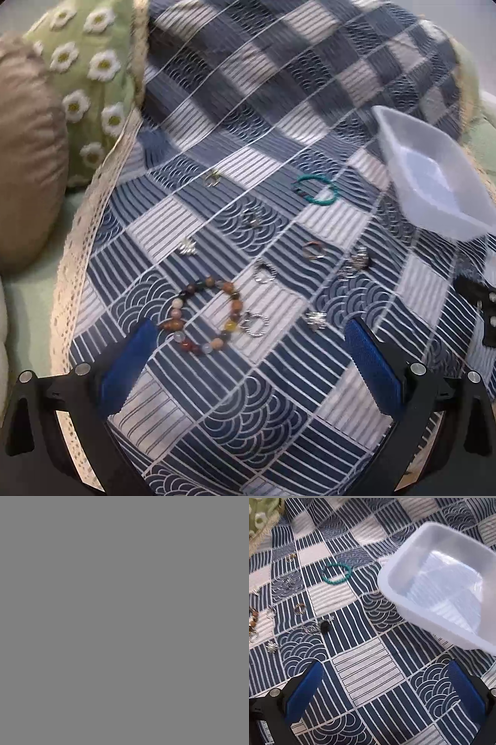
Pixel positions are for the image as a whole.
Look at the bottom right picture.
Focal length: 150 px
Prompt: What is the depth value of the surface at (x=272, y=640)?
1) 13.2 in 2) 5.1 in 3) 8.2 in
Response: 3

Prompt: Is the surface at (x=369, y=647) further back in the scene than the surface at (x=421, y=578)?
1) Yes 2) No
Response: 2

Prompt: Tell me the distance between the empty white plastic tray at (x=447, y=602) and the surface at (x=387, y=605).
1) 1.0 in 2) 2.1 in 3) 4.4 in
Response: 3

Prompt: Estimate how far from the lens the surface at (x=342, y=647) is.
1) 12.2 in 2) 26.6 in 3) 18.0 in 4) 8.3 in
Response: 4

